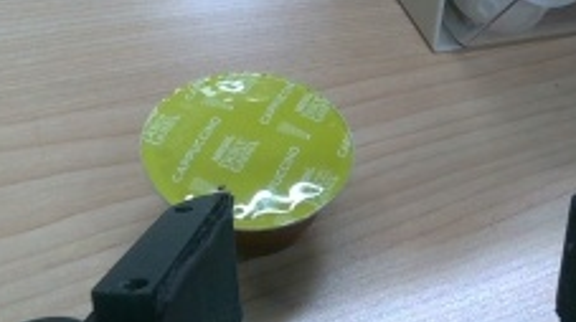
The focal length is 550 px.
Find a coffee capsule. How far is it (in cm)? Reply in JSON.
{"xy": [247, 145], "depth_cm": 14.1}
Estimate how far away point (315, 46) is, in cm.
21.9
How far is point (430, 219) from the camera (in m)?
0.182
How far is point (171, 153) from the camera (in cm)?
13.7
